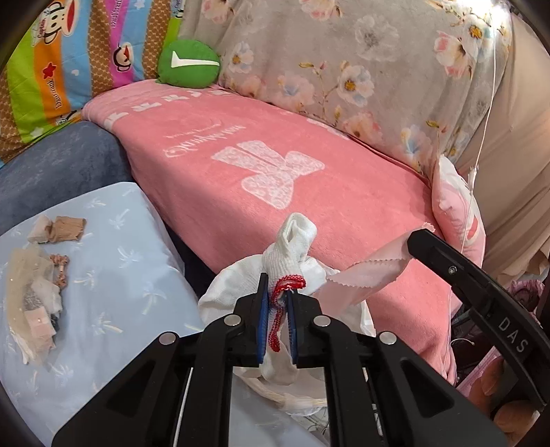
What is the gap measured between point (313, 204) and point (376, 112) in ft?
1.95

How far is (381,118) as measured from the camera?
71.9 cm

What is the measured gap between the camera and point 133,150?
1.607 ft

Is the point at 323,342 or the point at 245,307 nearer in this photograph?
the point at 323,342

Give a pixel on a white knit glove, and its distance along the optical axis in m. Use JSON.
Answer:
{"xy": [294, 248], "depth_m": 0.129}

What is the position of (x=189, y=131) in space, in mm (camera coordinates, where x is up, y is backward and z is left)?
(259, -527, 243)

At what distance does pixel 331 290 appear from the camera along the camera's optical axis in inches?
4.90

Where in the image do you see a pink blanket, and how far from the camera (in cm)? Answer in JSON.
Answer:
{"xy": [274, 154], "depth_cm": 55.1}

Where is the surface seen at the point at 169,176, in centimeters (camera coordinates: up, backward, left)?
(11.0, -44.8, 24.7)

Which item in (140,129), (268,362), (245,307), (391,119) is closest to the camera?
(245,307)

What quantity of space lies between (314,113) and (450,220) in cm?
72.0

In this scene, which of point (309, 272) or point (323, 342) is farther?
point (309, 272)

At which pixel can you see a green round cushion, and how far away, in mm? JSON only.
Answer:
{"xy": [187, 66], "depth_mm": 812}

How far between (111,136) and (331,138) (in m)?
0.81

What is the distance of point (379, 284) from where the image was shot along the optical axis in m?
0.13

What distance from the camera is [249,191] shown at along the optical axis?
1.354ft

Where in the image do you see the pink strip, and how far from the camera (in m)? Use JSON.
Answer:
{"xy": [371, 272], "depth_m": 0.130}

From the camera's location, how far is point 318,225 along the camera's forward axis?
407mm

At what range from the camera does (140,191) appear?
0.40 metres

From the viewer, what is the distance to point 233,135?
0.58 m

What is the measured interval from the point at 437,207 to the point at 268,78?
2.962 feet
